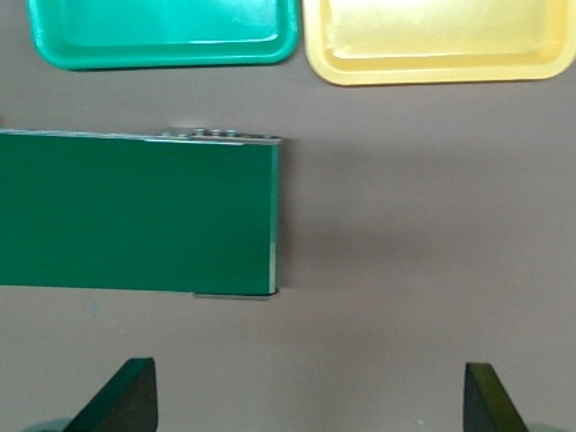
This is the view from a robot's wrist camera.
1. If you stretched a string from point 197,313 straight to point 64,141, how long would it be? Roughly is fine. Reply in plain English.
About 237 millimetres.
2. How far into the scene is point 450,235, counting from the camera? Roughly is fine. Reply in plain English.
Roughly 563 millimetres from the viewpoint.
3. Estimate the camera's range to point 197,313. Roughly is fine. Reply in plain English.
I'd estimate 618 millimetres.
4. What distance separates point 64,141 from the camera? Roughly is fine. Reply in plain English.
About 496 millimetres from the camera.
